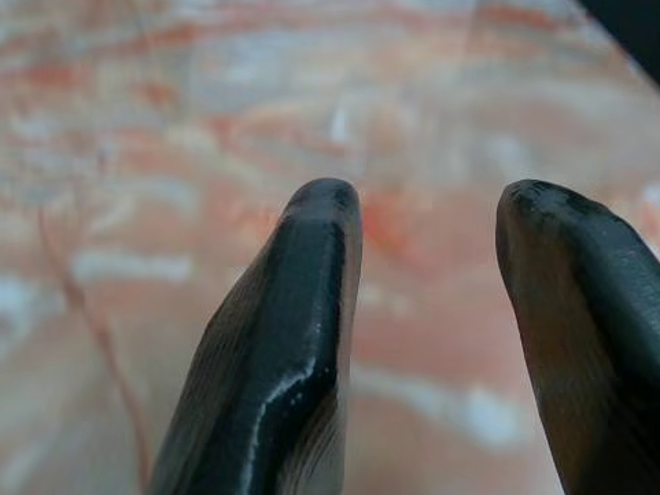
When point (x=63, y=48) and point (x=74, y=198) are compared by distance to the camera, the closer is point (x=74, y=198).
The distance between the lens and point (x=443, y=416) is 6 inches.
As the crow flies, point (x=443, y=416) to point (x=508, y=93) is 8 inches.
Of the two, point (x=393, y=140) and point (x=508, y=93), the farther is point (x=508, y=93).
